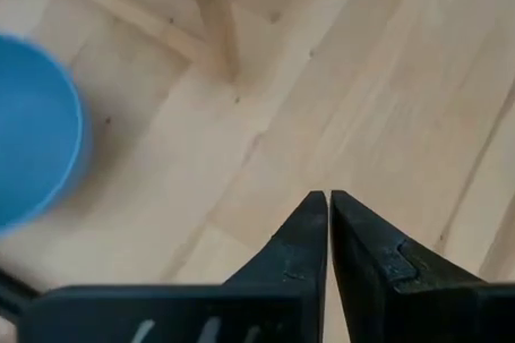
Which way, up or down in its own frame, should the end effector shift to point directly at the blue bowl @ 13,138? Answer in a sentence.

You'd move down.

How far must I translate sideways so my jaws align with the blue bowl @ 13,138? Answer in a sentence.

It's 0.257m to the left.

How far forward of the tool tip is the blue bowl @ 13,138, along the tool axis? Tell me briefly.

About 0.198m.

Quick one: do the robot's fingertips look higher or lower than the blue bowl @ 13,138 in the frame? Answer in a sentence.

The robot's fingertips are lower in the frame.

